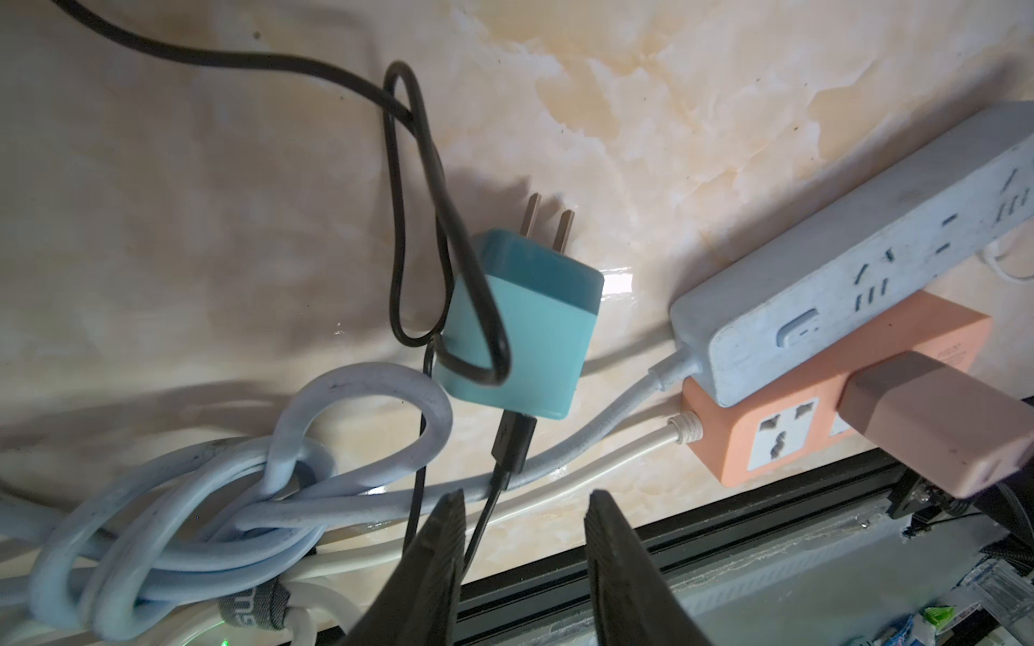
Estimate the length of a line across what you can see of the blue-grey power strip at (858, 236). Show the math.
Actual size ≈ 4.8 cm
Opposite edges: (836, 201), (899, 301)
Apparent size = √((899 - 836)² + (301 - 201)²) = 118 px
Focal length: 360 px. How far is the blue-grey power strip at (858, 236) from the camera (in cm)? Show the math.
Depth = focal length · actual size / apparent size = 360 · 4.8 / 118 = 14.6 cm
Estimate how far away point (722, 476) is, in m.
0.169
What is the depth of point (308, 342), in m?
0.117
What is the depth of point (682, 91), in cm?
11.5
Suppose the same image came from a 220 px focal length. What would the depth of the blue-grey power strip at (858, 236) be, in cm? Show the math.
Depth = focal length · actual size / apparent size = 220 · 4.8 / 118 = 8.9 cm
